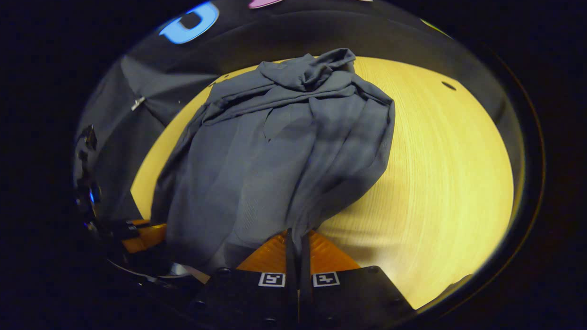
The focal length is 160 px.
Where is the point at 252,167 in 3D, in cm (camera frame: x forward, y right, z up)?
(18.8, -5.2, -0.3)

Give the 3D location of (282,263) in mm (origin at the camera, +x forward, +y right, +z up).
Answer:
(78, -8, -72)

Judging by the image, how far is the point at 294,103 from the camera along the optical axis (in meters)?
0.252

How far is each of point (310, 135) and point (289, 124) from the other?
4.5cm

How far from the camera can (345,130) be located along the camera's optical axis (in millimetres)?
196

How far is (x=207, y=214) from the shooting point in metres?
0.172

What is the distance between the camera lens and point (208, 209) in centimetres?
17.6

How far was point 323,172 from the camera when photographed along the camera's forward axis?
0.548 feet

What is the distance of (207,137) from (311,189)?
0.791 feet

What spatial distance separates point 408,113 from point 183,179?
42.2 cm

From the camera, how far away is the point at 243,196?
6.43 inches

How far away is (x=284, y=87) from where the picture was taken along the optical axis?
0.847ft

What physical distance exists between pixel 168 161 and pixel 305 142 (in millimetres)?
307

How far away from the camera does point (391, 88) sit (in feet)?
0.781

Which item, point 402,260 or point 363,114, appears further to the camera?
point 363,114

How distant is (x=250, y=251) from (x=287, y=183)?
9.5cm

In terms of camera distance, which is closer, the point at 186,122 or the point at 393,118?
the point at 393,118

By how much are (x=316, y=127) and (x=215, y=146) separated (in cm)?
18.1

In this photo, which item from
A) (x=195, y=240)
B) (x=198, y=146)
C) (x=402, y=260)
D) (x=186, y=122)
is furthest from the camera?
(x=186, y=122)

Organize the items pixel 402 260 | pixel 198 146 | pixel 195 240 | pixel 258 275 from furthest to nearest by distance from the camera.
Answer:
pixel 198 146 → pixel 195 240 → pixel 402 260 → pixel 258 275

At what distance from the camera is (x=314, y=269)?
0.071 m

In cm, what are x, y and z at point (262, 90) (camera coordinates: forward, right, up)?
(27.9, -6.7, 17.7)

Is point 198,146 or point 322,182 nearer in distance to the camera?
point 322,182
